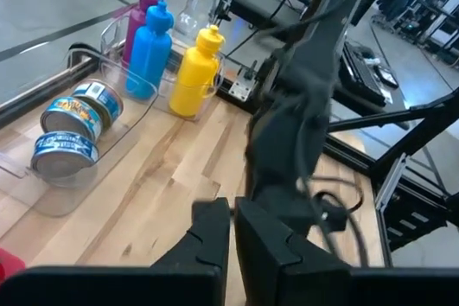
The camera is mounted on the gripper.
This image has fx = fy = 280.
Compared with the right side of the image, does the left side show more or less of the blue bottle at (151, 47)?
more
What sign is the blue bottle at (151, 47)'s horizontal offset from centre if rightward counts as positive, negative or positive?
negative
